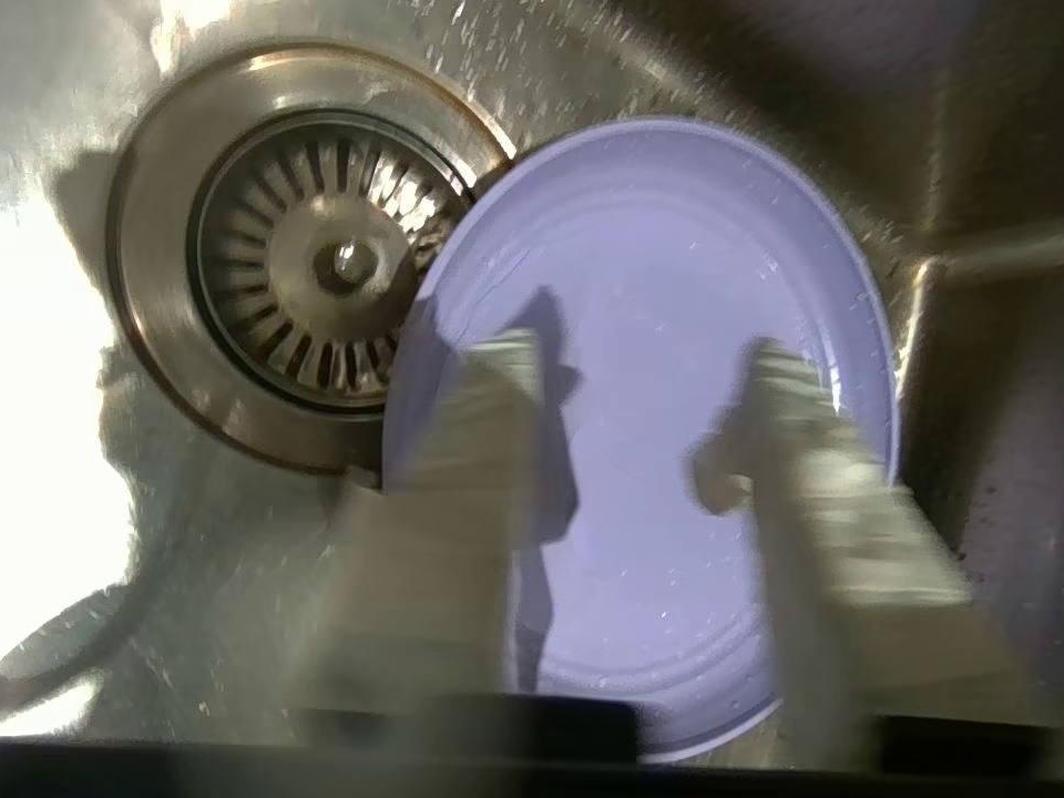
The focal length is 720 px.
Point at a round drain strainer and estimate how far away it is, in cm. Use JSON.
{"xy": [298, 256], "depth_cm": 19.3}
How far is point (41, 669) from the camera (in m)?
0.168
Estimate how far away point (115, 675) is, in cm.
17.5
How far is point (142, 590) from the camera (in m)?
0.179
